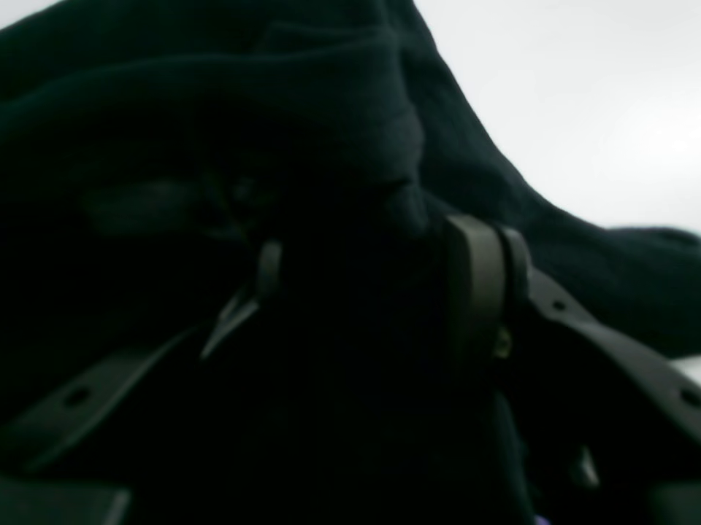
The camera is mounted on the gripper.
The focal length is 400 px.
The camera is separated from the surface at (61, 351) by 108 millimetres.
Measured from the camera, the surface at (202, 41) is 113 millimetres away.
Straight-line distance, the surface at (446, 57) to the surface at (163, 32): 82 millimetres.
